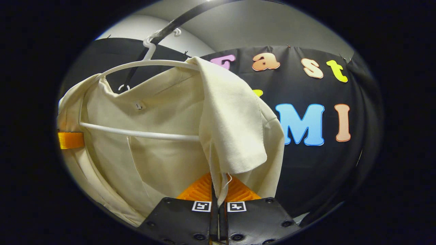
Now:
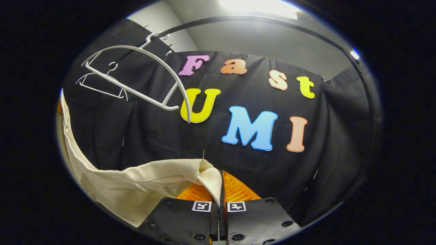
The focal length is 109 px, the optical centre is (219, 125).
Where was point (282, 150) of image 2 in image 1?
[331, 142]
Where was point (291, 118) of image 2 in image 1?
[336, 107]
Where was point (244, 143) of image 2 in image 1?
[296, 142]
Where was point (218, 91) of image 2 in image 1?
[260, 91]
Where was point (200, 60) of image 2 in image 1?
[226, 61]
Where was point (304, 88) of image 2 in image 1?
[336, 73]
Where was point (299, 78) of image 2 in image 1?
[328, 62]
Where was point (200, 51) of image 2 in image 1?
[221, 52]
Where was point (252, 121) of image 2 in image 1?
[301, 118]
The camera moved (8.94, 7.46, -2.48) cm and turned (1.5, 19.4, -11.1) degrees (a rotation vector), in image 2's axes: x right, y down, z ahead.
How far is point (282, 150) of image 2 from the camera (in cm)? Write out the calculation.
In image 1: (331, 142)
Lens distortion: too large to triangulate
Depth by eye ≈ 63.7 cm
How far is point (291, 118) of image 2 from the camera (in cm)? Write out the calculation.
In image 1: (336, 107)
Lens distortion: too large to triangulate
Depth by eye ≈ 66.4 cm
